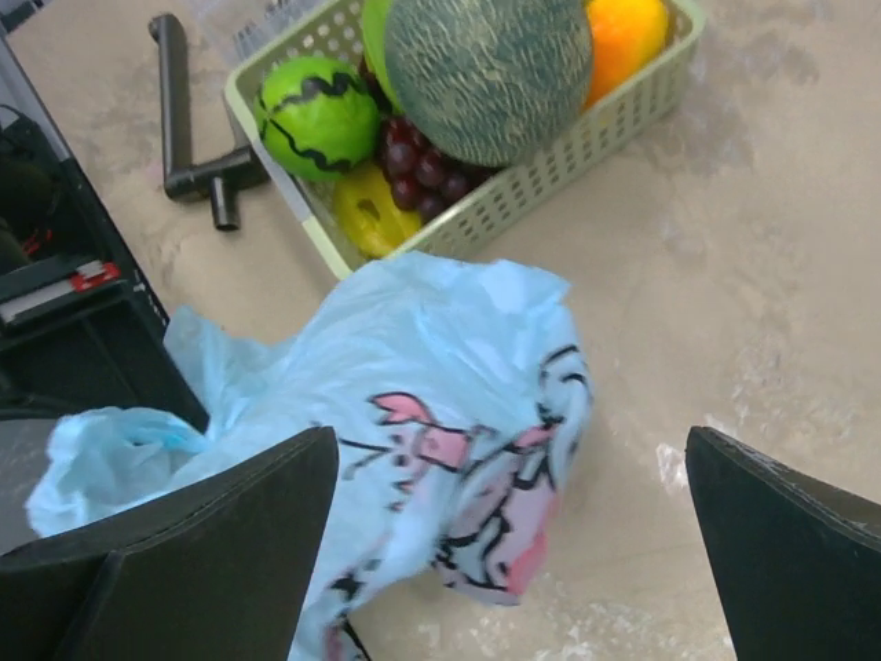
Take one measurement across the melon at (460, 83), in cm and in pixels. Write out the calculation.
Physical size ≈ 10.9 cm
Opposite edges: (390, 83), (589, 83)
Size in pixels = 589 - 390 = 199 px
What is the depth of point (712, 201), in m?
0.440
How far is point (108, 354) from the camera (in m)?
0.289
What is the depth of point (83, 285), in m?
0.277
